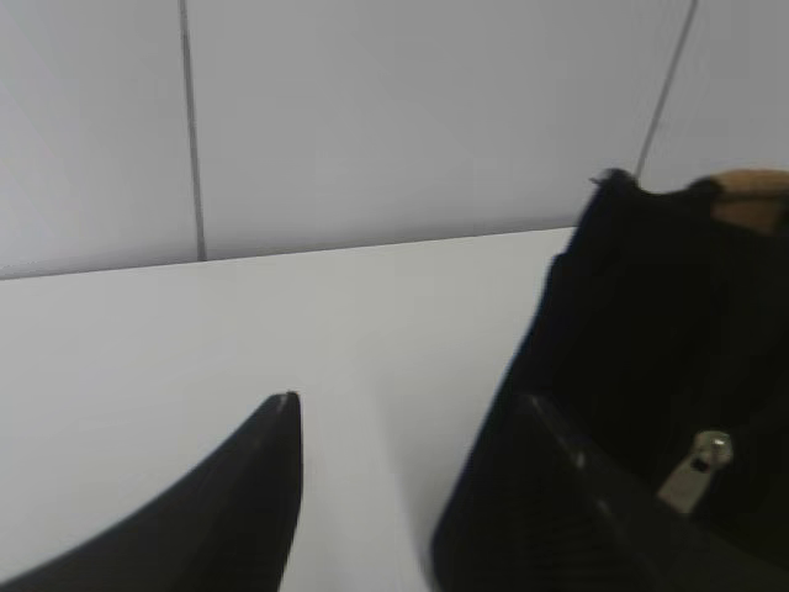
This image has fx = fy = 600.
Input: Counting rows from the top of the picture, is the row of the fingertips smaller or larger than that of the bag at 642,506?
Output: The row number is smaller for the fingertips.
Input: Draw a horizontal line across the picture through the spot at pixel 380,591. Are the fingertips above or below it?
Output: The fingertips appear above the spot at pixel 380,591 in the picture.
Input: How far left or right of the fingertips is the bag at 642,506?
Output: 3.0 cm right, approximately.
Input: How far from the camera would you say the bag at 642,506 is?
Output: Its depth is about 7.9 cm.
